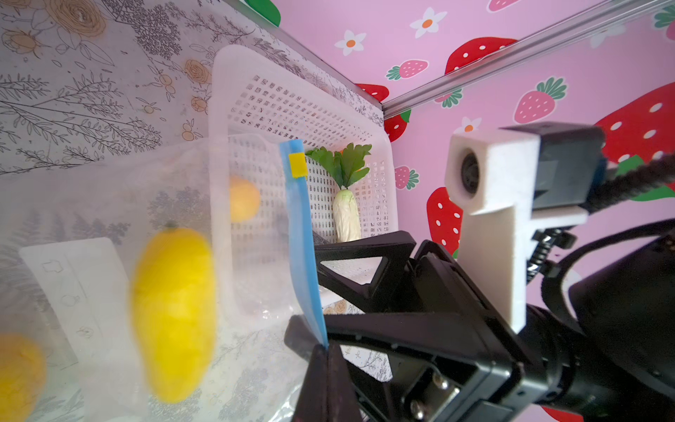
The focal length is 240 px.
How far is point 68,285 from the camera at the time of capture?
0.210 metres

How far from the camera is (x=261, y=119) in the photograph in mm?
334

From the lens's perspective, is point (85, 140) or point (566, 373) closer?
point (566, 373)

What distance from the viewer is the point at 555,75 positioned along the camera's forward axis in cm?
49.3

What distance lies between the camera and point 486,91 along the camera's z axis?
22.57 inches

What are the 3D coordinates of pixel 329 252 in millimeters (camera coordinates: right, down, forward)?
(1, 19, 158)

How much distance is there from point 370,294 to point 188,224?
0.766ft

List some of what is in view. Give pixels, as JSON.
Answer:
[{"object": "zipper", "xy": [301, 237]}]

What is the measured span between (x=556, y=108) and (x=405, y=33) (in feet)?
1.144

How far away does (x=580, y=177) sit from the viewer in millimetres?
93

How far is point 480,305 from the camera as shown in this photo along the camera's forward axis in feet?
0.395

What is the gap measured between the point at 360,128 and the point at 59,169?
37.6cm

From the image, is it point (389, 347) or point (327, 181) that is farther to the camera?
point (327, 181)

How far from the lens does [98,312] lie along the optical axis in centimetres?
22.3

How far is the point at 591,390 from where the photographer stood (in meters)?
0.130

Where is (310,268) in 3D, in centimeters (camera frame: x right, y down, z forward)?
(-0.7, 1.8, 9.5)

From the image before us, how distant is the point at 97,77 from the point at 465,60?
0.683m
